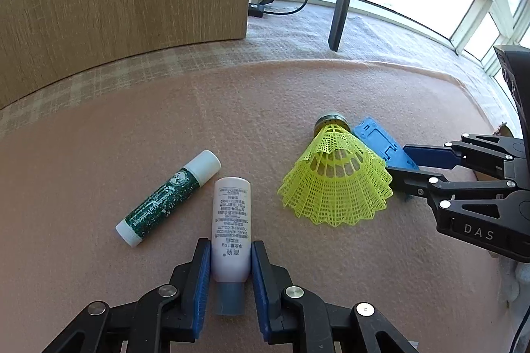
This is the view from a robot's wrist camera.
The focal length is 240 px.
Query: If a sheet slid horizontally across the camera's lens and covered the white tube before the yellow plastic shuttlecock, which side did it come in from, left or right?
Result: left
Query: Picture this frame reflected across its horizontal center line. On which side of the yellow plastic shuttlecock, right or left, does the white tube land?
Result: left
